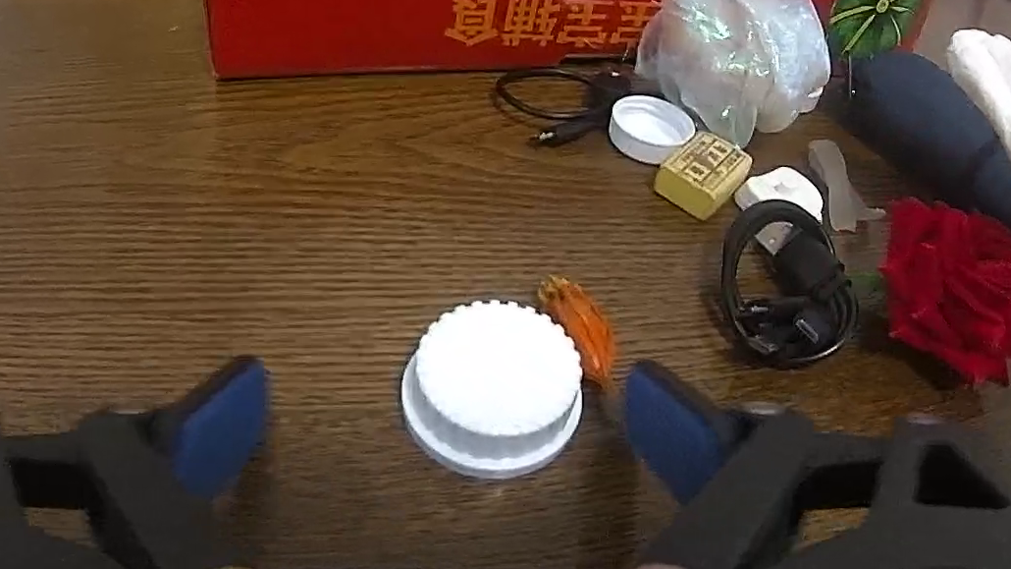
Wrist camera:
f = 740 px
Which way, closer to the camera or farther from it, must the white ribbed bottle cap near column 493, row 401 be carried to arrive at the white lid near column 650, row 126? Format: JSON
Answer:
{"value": "farther"}
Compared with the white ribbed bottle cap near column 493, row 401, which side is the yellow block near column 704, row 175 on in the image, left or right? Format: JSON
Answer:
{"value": "right"}
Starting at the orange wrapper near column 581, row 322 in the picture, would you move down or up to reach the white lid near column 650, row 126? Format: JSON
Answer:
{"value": "up"}
